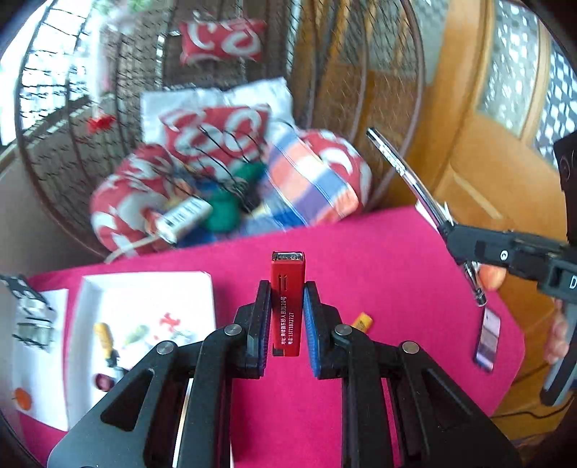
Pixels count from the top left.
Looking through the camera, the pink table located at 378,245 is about 0.471 m away.
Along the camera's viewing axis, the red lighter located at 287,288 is 0.111 m out.
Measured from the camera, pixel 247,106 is 0.691 m away.
